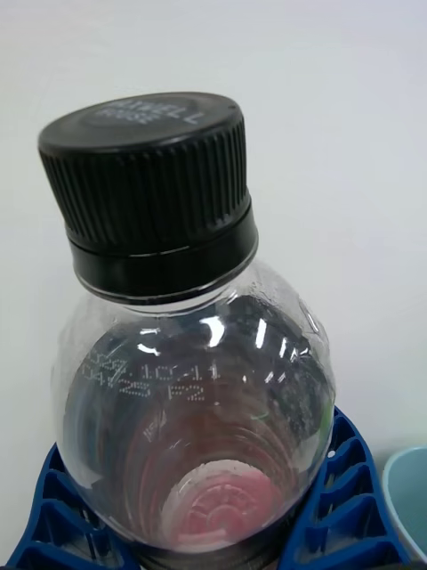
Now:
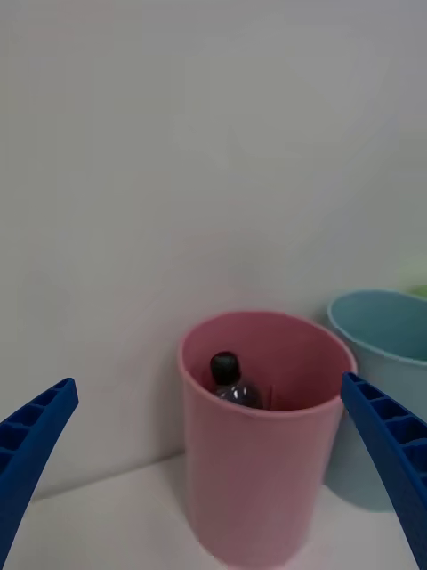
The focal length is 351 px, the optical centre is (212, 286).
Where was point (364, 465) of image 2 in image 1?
out of view
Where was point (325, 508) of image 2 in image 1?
out of view
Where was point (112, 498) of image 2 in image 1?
out of view
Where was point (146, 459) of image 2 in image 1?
out of view
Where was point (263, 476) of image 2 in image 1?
out of view
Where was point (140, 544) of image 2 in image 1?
out of view
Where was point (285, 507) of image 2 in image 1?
out of view
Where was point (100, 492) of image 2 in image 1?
out of view
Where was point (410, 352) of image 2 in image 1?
out of view
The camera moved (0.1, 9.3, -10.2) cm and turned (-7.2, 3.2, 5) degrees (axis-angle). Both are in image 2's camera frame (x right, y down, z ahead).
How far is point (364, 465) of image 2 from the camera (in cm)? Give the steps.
In image 1: out of view, so can't triangulate
Depth by eye ≈ 38.6 cm
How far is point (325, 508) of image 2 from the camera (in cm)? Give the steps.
In image 1: out of view, so can't triangulate
Depth by eye ≈ 41.1 cm
